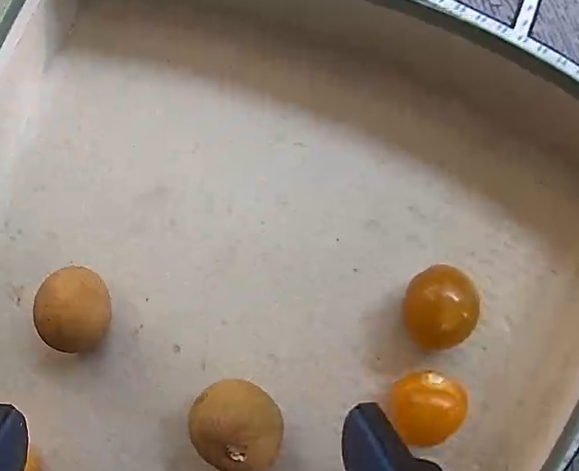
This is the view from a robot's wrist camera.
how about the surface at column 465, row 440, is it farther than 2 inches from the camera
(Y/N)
Y

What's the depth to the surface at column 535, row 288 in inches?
about 5.7 inches

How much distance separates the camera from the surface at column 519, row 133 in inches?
about 5.8 inches

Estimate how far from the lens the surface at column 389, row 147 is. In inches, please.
about 6.1 inches

